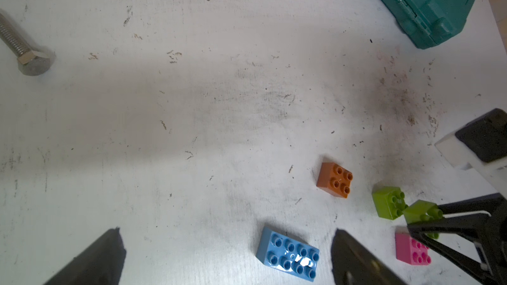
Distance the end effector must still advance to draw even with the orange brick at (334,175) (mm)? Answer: About 143 millimeters.
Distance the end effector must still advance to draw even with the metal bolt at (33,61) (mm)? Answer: About 131 millimeters.
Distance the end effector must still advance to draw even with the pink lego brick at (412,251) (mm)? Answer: About 114 millimeters.
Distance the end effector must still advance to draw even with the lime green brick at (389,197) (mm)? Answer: About 143 millimeters.
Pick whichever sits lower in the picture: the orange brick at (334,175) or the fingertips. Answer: The fingertips.
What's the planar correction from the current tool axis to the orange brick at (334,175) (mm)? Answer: Right by 134 millimeters, then down by 87 millimeters.
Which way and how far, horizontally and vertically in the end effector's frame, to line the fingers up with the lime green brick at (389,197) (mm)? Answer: Right by 215 millimeters, then down by 121 millimeters.
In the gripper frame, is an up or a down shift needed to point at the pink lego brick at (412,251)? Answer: Down.
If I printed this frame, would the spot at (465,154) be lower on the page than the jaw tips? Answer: No.
